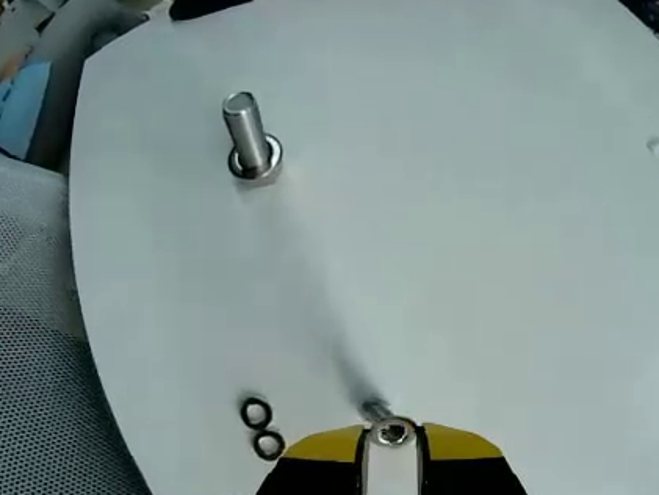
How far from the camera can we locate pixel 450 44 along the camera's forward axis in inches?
10.60

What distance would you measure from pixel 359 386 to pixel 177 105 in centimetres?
25.9

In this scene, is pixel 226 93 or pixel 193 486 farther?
pixel 226 93

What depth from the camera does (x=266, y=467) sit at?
0.503 ft

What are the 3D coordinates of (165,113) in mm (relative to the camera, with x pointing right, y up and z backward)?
(-144, 116, -244)

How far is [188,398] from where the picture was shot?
0.551 ft

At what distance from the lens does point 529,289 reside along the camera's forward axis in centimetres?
18.4

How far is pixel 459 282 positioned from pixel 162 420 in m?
0.20

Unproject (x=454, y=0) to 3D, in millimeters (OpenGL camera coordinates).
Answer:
(138, 316, -310)

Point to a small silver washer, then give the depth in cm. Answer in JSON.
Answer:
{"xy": [390, 433], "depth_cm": 11.3}

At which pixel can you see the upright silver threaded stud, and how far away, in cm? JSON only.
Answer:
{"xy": [248, 135], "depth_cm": 17.2}

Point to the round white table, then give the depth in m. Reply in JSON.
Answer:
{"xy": [509, 202], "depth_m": 0.206}

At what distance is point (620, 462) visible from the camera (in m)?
0.13

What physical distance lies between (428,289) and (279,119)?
0.522ft

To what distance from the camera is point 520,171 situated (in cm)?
21.6

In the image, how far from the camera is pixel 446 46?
0.879 ft

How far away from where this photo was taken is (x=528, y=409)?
158mm

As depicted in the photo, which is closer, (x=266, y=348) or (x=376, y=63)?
(x=266, y=348)

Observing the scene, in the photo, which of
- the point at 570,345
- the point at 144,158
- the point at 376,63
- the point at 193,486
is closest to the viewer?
the point at 193,486
